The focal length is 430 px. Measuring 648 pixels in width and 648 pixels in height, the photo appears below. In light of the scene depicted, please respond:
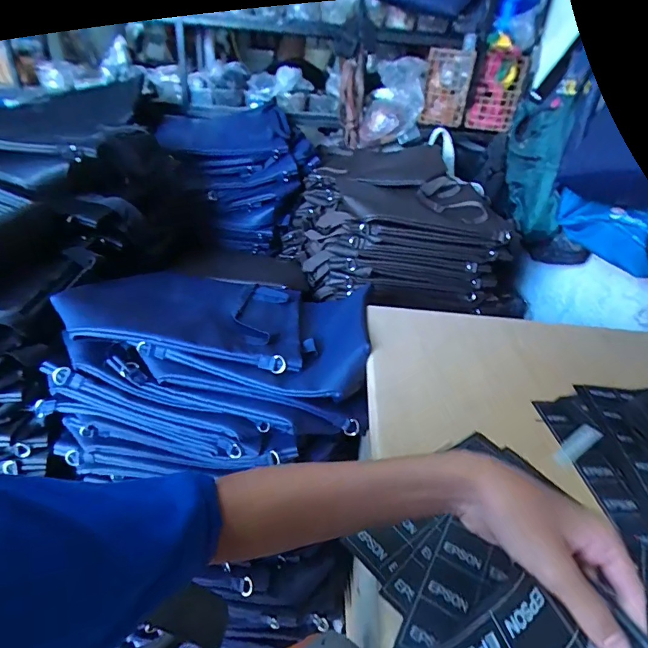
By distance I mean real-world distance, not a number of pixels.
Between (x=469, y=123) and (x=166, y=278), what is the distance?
110.1cm

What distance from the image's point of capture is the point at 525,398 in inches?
22.04

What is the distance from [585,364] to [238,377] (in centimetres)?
50.7

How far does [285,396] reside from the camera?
0.629 m

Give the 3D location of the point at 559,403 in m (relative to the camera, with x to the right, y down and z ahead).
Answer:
(0.305, 0.103, 0.551)

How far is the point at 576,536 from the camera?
10.56 inches

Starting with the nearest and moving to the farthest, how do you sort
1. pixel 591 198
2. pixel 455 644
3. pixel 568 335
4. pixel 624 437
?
1. pixel 455 644
2. pixel 624 437
3. pixel 568 335
4. pixel 591 198

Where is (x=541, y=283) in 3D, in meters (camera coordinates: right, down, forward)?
(0.627, -0.118, 1.229)

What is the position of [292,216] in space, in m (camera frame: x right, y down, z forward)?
(-0.094, -0.323, 1.276)

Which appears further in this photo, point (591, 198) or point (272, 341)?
point (591, 198)

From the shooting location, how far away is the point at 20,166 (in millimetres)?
756

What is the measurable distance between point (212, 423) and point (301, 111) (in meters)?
1.225

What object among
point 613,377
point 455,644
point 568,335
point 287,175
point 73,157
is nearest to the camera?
point 455,644

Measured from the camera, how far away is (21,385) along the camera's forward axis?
63.1 centimetres

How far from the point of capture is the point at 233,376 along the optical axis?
0.629 meters

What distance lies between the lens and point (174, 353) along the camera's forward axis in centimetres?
63.5

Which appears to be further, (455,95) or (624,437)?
(455,95)

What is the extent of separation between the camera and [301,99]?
142.4 cm

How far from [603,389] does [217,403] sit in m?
0.541

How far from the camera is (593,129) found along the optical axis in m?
0.899

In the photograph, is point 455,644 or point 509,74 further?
point 509,74

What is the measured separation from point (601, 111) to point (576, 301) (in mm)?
458

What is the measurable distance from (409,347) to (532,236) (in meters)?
0.684
